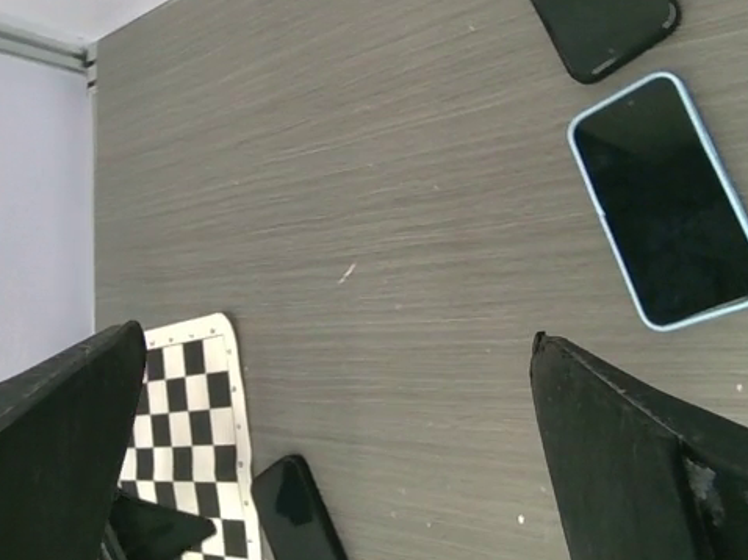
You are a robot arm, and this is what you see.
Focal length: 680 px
<question>The phone case at pixel (658, 75) never gets reached by a sideways scan starting at the image centre if the scan goes which way, right or left?</question>
<answer>left</answer>
<question>From which side should air be blown at the blue phone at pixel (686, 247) to move it toward the photo's middle, right or left?</question>
<answer>right</answer>
<question>If you read the photo like a line of English text, does the phone case at pixel (658, 75) come before or after the middle?</question>
<answer>after</answer>
